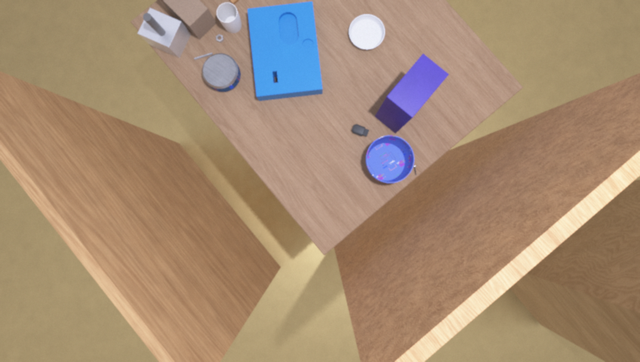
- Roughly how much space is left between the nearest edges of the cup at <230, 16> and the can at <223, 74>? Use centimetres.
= 6.2
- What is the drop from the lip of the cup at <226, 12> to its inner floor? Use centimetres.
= 5.4
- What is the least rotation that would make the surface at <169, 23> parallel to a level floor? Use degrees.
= 0
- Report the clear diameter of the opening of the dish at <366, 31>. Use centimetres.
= 8.2
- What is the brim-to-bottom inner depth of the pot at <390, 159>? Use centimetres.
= 5.6
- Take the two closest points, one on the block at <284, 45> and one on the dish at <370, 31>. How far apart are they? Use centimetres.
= 7.9
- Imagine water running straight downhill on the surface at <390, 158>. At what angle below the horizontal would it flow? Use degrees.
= 0
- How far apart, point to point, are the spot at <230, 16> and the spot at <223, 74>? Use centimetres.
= 15.6
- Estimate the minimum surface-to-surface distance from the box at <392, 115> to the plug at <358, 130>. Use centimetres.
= 3.6
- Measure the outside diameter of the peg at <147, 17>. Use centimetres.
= 1.7
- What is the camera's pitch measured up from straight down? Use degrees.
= 3
